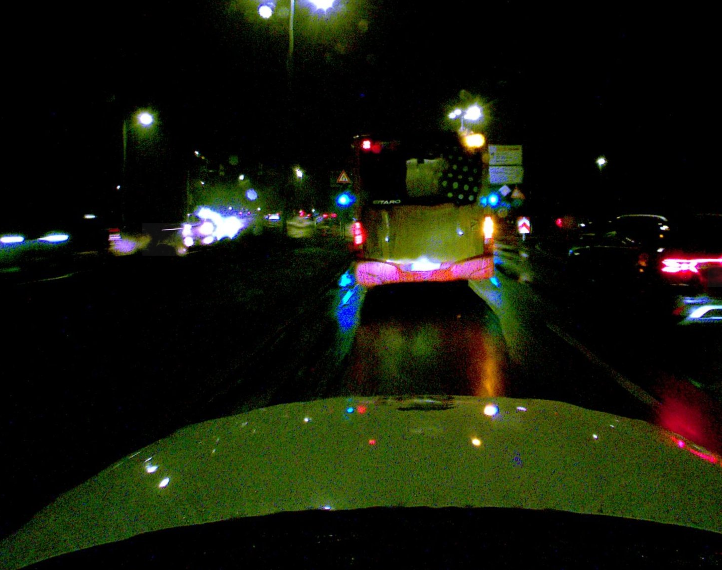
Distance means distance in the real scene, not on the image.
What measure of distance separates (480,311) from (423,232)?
159 cm

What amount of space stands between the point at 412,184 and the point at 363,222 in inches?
41.4

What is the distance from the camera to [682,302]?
201 inches

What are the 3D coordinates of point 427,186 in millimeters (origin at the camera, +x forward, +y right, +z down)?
(8029, 1129, -1633)

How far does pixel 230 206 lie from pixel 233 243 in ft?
9.79

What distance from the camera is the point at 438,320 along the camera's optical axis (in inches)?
327

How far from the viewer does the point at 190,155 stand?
50053 mm

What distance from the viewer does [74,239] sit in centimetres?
1909

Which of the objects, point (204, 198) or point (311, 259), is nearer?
point (204, 198)

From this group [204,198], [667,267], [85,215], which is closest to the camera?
[667,267]

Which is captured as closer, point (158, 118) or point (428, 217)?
point (428, 217)

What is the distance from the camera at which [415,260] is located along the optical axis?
823 cm

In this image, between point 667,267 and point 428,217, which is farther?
point 428,217

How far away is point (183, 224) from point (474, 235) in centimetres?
3386

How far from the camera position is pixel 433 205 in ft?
26.3

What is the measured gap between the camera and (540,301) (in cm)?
824

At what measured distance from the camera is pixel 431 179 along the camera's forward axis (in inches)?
314

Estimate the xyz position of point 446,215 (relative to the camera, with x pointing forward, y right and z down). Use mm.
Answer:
(8049, 1456, -1156)

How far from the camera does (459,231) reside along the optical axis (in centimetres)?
808

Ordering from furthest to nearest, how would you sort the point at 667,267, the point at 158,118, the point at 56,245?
the point at 158,118 → the point at 56,245 → the point at 667,267

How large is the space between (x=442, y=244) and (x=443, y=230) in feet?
0.77

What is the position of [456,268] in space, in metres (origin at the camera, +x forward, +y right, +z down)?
(8.17, 1.64, -0.26)

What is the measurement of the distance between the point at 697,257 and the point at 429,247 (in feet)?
13.2
